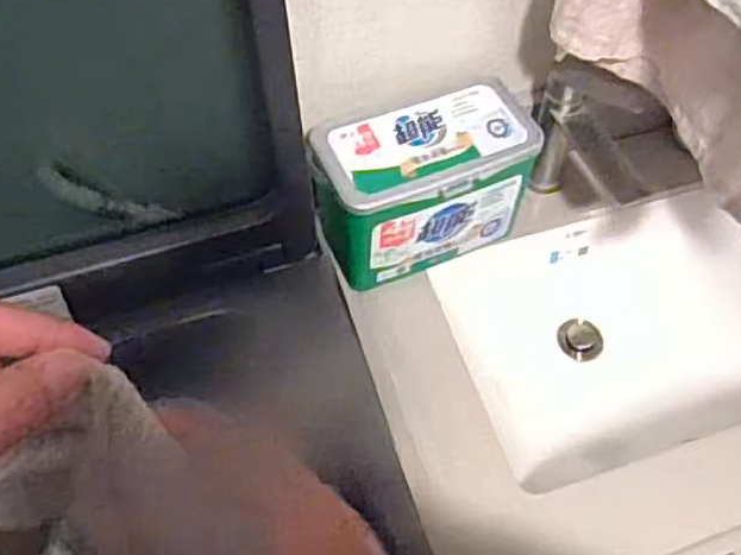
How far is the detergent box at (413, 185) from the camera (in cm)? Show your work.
Edges: (316, 208), (544, 143)
True size ≈ 25.6 cm
Size in pixels = √((544 − 316)² + (208 − 143)²) = 237 px
Focal length ≈ 780 px
Depth = focal length × true size / size in pixels = 780 × 25.6 / 237 = 84.3 cm
